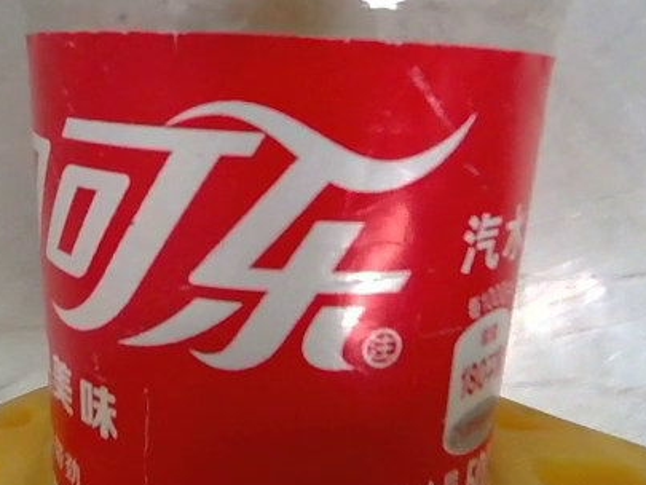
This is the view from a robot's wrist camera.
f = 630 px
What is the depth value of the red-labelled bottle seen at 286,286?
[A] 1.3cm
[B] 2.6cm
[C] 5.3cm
C
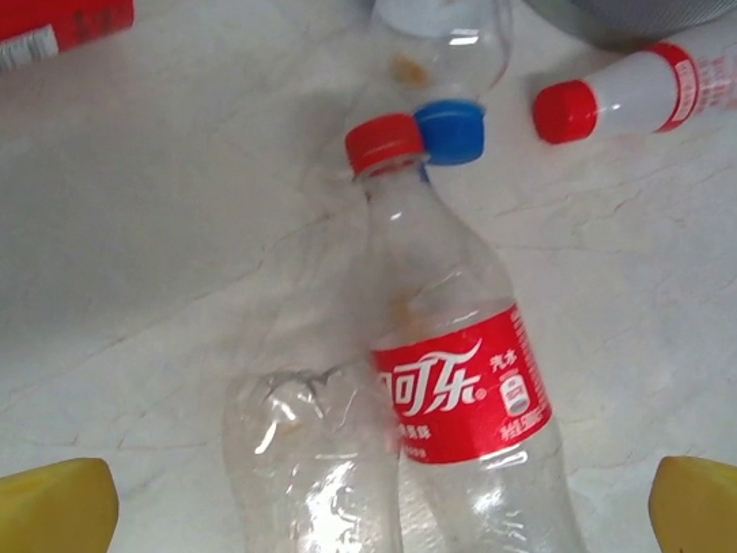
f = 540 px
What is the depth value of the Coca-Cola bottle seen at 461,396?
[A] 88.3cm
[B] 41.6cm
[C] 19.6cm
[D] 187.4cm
C
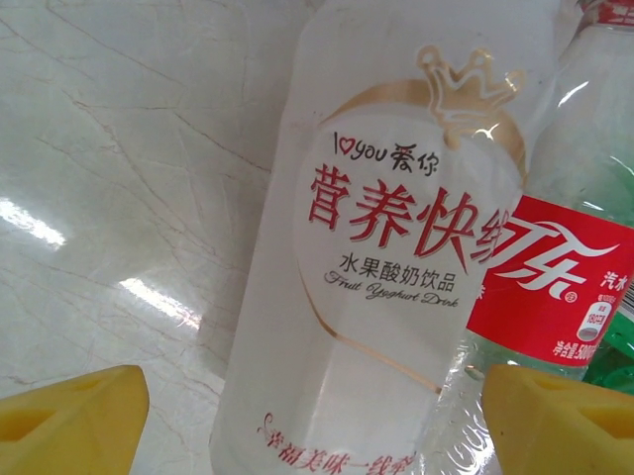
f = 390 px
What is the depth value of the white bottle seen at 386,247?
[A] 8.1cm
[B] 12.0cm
A
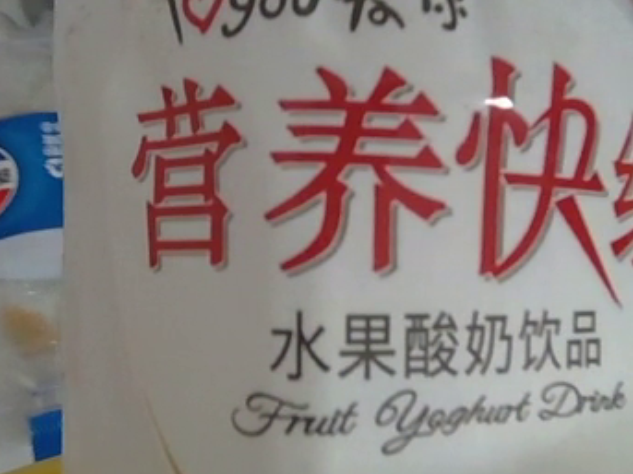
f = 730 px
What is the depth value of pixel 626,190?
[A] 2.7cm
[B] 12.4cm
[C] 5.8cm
C
